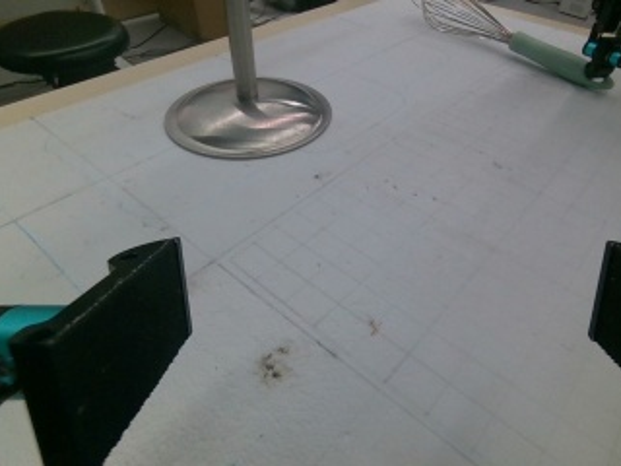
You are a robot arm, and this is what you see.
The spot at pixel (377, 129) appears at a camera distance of 37.3 centimeters.
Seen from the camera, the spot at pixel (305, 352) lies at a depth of 21.6 centimeters.
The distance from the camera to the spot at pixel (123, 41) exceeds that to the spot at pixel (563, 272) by 88.2 centimeters.
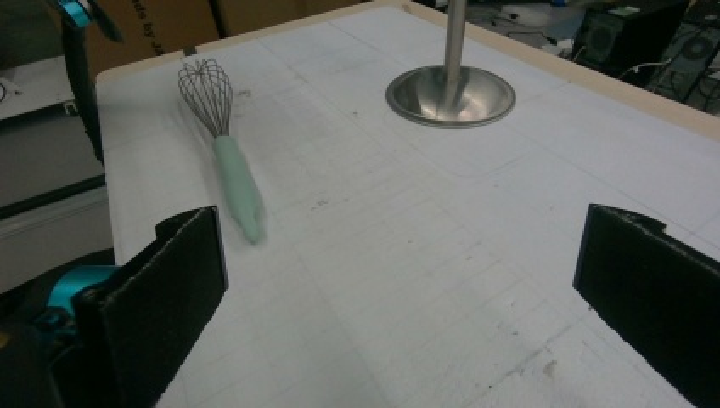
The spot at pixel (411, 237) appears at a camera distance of 28.0 centimeters.
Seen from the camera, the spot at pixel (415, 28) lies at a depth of 59.3 centimeters.
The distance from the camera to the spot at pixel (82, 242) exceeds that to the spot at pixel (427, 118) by 83.0 centimeters.
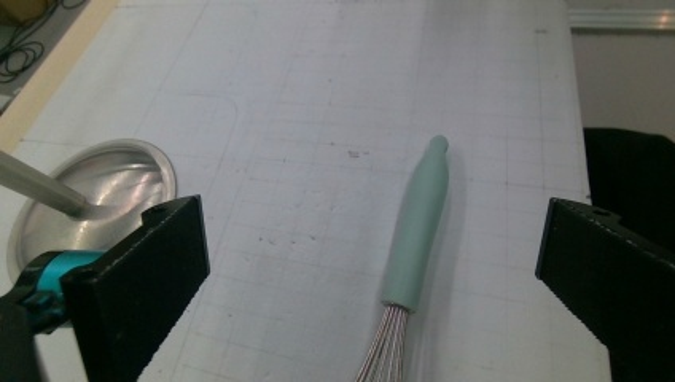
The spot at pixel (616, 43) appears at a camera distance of 98.1 centimeters.
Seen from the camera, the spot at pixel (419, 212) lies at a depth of 22.0 centimeters.
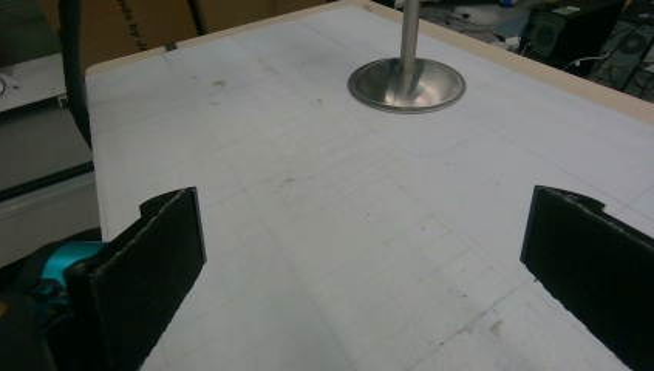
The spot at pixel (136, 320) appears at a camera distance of 6.4 centimeters.
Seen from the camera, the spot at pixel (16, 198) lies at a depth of 134.3 centimeters.
